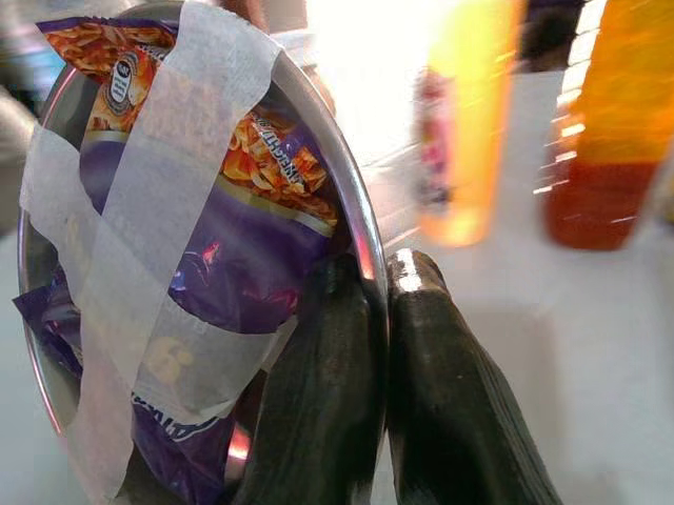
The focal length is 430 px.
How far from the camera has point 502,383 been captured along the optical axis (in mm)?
62

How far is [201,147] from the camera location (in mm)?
102

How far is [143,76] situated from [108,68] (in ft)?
0.072

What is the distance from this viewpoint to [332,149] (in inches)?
3.53

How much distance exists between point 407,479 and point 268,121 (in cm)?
7.6

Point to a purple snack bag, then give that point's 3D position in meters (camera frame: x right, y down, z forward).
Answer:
[254, 242], at (-0.021, -0.001, 0.104)

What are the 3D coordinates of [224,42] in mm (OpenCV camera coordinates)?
(-25, -46, 94)

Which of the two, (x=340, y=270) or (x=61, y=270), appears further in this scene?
(x=61, y=270)

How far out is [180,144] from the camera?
0.345 feet

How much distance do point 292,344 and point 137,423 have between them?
8.4 cm

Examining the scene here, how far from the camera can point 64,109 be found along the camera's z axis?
14.8 cm

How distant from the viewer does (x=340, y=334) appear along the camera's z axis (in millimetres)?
66

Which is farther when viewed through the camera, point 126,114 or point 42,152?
point 42,152

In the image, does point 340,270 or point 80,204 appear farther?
point 80,204

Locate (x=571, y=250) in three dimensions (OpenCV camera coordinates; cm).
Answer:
(14.3, 0.2, 26.0)

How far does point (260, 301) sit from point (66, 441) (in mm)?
114

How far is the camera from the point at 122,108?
0.385ft

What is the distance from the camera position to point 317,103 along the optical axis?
0.091 meters
